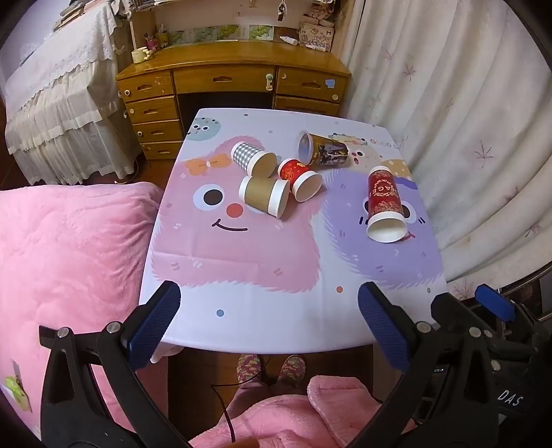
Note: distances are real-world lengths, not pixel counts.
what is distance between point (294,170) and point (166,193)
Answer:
approx. 305 mm
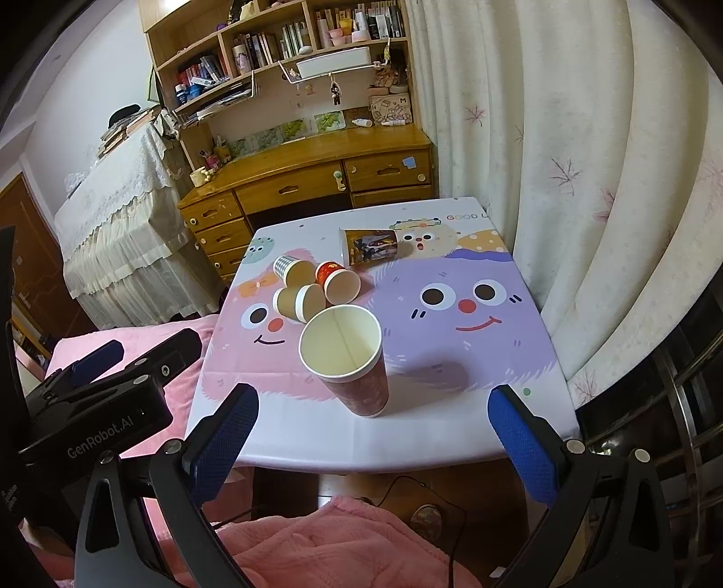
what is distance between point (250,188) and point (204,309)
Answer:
approx. 797 mm
